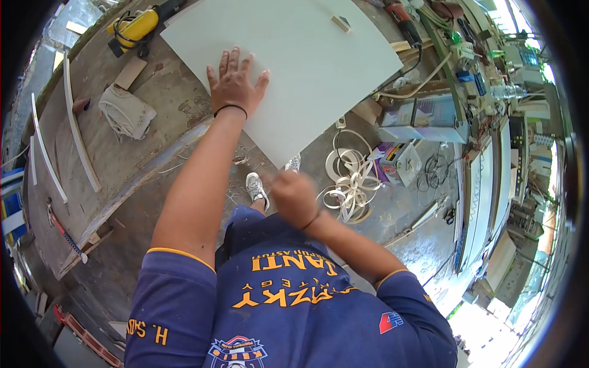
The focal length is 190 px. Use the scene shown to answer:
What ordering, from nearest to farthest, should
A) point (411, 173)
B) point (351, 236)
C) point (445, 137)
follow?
point (351, 236) < point (445, 137) < point (411, 173)

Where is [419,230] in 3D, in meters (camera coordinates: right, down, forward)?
(1.492, 0.562, 1.750)

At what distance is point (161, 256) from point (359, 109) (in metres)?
1.502

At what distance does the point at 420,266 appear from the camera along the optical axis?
196.1 centimetres

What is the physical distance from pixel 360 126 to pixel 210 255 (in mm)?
1452

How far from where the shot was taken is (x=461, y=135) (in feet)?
2.394

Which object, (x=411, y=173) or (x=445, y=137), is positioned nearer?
(x=445, y=137)

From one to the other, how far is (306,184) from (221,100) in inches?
8.80

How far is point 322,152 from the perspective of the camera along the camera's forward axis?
134.5 centimetres

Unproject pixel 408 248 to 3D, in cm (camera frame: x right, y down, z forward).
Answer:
(136.9, 77.0, 177.7)

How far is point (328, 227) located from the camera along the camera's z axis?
1.147 feet

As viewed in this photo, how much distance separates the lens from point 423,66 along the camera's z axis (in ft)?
4.453

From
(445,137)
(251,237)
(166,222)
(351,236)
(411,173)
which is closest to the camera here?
(166,222)

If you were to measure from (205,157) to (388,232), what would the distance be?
1850 millimetres

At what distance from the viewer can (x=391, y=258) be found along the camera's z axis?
31.3 centimetres

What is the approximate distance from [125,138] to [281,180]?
426 millimetres

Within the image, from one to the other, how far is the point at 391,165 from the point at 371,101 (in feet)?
1.870

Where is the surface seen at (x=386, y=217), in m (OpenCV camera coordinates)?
(0.904, 0.338, 1.585)

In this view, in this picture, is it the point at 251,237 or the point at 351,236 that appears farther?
the point at 251,237

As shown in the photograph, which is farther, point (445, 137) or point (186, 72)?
point (445, 137)

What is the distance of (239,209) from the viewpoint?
2.494 feet

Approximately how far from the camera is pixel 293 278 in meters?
0.258

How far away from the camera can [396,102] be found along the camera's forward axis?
126.5 cm
